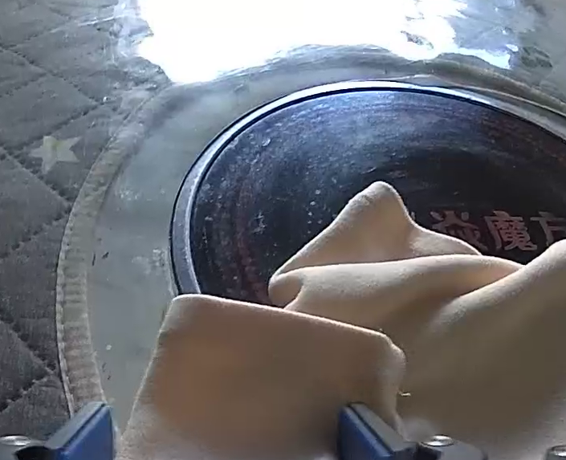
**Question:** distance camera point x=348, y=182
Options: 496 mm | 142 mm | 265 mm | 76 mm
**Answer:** 265 mm

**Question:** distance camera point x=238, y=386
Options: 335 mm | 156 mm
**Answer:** 156 mm

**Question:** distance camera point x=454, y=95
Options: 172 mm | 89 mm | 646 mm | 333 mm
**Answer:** 333 mm

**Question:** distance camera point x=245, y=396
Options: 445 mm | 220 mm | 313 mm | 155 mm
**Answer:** 155 mm

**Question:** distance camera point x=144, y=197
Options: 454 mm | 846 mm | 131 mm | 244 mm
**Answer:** 244 mm

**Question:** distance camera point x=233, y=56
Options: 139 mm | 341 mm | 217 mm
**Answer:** 341 mm

